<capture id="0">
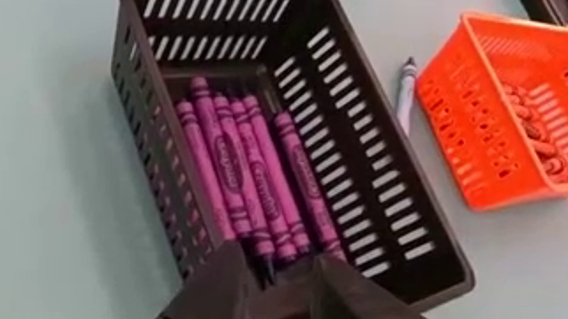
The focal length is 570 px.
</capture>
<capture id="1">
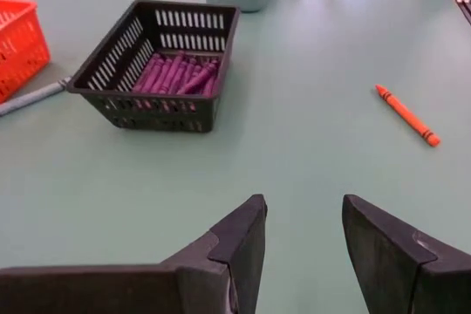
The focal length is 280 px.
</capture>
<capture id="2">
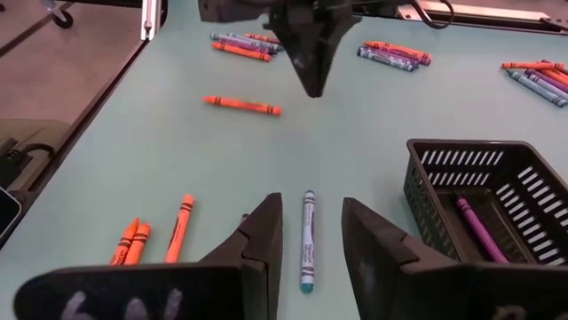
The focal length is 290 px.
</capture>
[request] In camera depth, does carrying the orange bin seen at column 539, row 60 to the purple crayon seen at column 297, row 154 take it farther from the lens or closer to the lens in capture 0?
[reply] closer
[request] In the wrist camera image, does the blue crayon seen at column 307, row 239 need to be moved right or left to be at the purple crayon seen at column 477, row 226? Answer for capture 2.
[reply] right
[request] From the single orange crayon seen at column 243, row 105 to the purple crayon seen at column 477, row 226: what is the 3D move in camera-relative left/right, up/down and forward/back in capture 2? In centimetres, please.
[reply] right 20.7 centimeters, then down 11.6 centimeters, then back 8.5 centimeters
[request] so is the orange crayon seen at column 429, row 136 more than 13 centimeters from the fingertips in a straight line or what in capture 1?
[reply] yes
